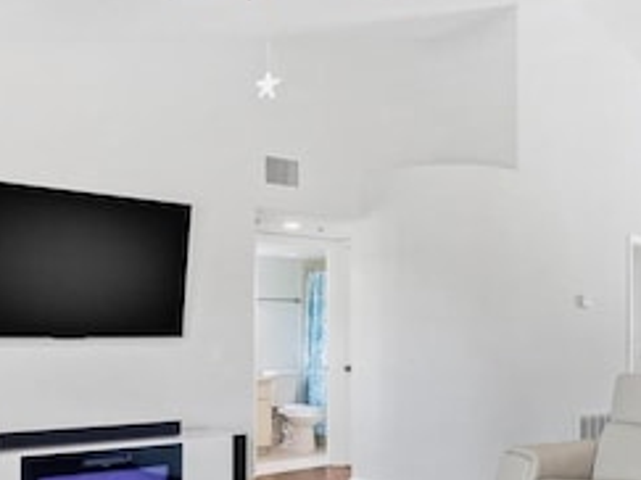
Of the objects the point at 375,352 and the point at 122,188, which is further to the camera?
the point at 375,352

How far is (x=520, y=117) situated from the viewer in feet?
19.6

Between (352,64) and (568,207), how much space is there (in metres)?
2.00

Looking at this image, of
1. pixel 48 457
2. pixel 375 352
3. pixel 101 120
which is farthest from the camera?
pixel 375 352

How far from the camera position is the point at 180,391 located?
502cm

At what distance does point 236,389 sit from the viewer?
17.2 feet

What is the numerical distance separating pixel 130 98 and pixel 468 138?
2.64m

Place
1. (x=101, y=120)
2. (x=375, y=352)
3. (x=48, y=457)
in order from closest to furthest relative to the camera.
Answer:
(x=48, y=457)
(x=101, y=120)
(x=375, y=352)

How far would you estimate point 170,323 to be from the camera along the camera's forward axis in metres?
4.96

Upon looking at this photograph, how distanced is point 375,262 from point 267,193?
37.8 inches

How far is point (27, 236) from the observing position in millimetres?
4362

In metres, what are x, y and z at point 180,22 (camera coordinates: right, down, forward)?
(-0.80, -1.22, 4.73)

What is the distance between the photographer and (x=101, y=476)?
427 centimetres

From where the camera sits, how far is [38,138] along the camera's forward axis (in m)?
4.63

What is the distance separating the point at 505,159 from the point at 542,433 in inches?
81.7

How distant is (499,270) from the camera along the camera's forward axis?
5769 mm

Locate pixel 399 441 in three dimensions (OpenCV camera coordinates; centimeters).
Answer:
(57, 145, 555)

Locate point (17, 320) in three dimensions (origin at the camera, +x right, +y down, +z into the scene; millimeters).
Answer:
(-1653, 453, 4337)

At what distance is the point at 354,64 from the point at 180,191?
5.93 feet

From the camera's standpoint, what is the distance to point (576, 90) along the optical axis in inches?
254

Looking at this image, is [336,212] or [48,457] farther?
[336,212]

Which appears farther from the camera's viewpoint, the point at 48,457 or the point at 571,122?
the point at 571,122

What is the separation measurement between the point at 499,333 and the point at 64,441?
10.1 feet
